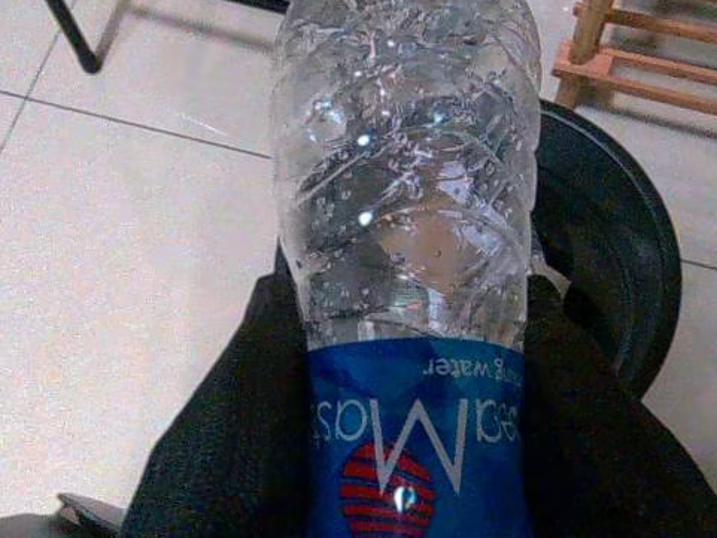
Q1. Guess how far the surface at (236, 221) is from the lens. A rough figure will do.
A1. 0.70 meters

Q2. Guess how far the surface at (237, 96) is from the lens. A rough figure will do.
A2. 0.74 meters

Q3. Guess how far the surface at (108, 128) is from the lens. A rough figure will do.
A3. 0.76 meters

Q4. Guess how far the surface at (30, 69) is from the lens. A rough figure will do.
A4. 0.81 meters

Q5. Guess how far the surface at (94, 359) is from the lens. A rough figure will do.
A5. 0.69 meters

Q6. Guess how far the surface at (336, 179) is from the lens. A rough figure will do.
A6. 0.08 meters

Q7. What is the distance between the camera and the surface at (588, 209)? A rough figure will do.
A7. 0.46 meters

